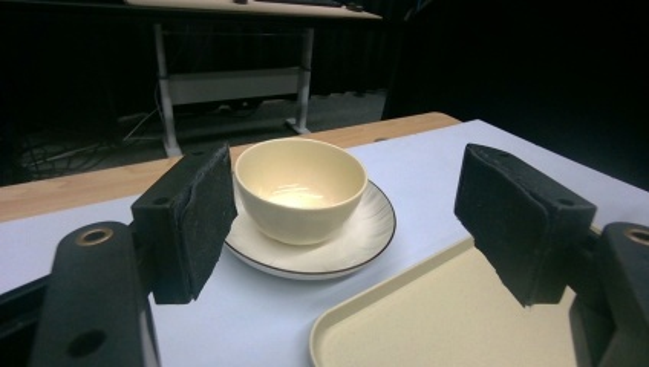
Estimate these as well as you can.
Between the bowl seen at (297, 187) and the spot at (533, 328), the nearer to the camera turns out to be the spot at (533, 328).
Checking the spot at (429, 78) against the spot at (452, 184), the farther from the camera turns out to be the spot at (429, 78).
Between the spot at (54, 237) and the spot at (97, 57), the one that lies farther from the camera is the spot at (97, 57).
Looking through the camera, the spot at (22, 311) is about 63 millimetres away.
